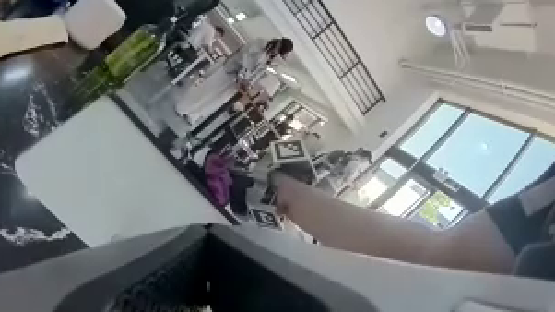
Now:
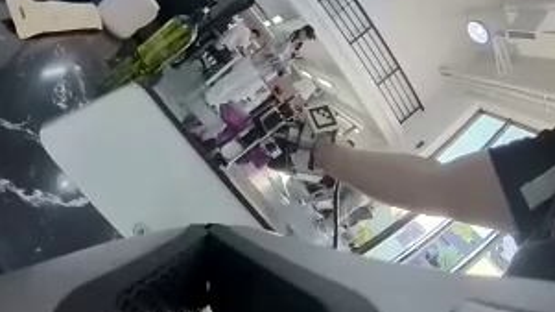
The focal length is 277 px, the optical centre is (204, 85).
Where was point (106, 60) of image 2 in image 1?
[73, 73]
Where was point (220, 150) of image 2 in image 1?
[192, 157]
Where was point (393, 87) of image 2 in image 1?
[355, 80]
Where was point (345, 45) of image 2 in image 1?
[308, 40]
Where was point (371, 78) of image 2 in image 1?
[333, 72]
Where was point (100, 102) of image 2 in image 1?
[71, 122]
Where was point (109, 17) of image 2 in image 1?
[75, 28]
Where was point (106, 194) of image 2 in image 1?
[82, 217]
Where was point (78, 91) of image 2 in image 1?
[49, 114]
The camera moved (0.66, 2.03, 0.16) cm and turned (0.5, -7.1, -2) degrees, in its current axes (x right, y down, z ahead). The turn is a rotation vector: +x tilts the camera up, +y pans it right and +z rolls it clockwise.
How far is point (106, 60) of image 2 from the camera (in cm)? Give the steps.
Match in image 1: (73, 73)
Lens distortion: too large to triangulate
Depth by eye ≈ 40.7 cm
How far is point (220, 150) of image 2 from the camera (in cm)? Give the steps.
Match in image 1: (192, 157)
Lens distortion: small
Corrected for the turn = (192, 157) rotated by (-0.5, 7.1, 2) degrees = (224, 160)
Disparity in y = 160 − 150 = 10 px
Pixels from centre = 160 − 85 = 75 px
Depth = (focal length × move down − pixels from centre × move ahead) ÷ disparity = (277 × 2.03 − 75 × 0.16) ÷ 10 = (562.31 − 12) ÷ 10 = 550.31 ÷ 10 = 55.0 cm
